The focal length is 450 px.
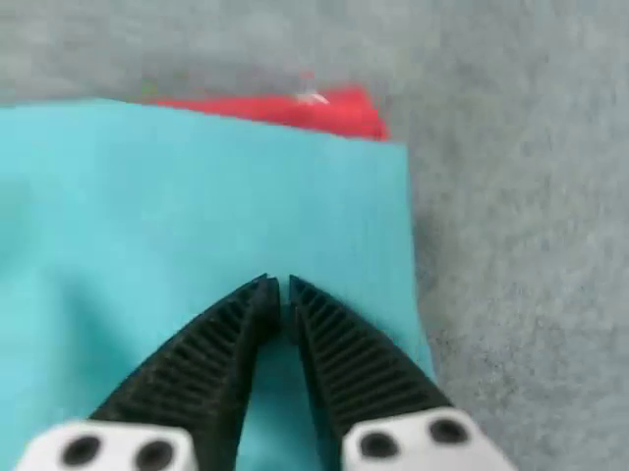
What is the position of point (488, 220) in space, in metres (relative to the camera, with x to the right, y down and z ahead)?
(0.092, -0.005, 0.230)

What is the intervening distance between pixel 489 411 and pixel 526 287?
0.07 meters

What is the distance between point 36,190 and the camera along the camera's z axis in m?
0.14

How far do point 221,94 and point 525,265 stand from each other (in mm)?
175

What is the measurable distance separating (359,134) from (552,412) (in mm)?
182

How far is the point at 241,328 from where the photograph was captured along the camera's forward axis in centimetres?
11.1

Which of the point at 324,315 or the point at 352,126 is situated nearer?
the point at 324,315

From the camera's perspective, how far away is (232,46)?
0.668 feet

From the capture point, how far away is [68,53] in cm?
18.9

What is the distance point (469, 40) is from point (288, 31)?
0.09 m

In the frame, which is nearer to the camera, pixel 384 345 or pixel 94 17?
pixel 384 345

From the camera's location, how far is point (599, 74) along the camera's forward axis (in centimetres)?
24.5

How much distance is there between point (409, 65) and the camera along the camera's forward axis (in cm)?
22.2

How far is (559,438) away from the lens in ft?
0.78

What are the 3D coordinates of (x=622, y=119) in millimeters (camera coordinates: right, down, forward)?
(174, -62, 248)

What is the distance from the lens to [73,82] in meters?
0.19

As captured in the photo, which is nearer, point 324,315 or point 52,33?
point 324,315

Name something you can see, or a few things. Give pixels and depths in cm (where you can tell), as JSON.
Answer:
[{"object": "red shirt", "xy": [296, 109], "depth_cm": 18.2}, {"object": "teal shirt", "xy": [198, 196]}]
